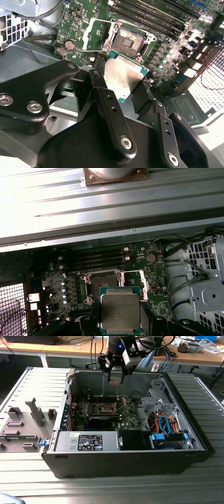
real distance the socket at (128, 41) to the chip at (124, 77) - 16.4cm
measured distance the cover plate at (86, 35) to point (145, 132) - 25.0cm
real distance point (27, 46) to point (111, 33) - 18.3cm
